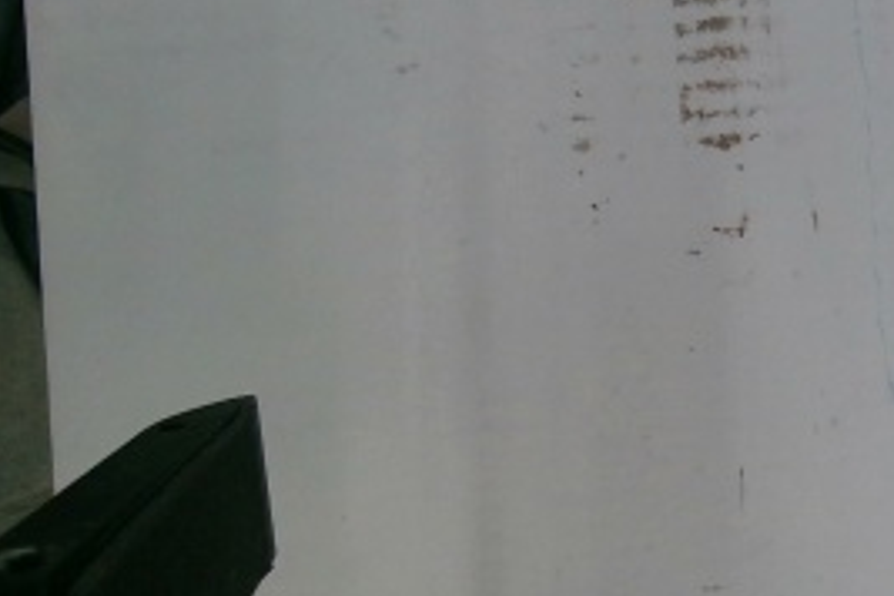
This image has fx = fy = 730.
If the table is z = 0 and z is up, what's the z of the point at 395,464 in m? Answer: 0.000m
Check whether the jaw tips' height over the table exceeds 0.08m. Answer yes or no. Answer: yes
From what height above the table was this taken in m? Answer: 0.261m
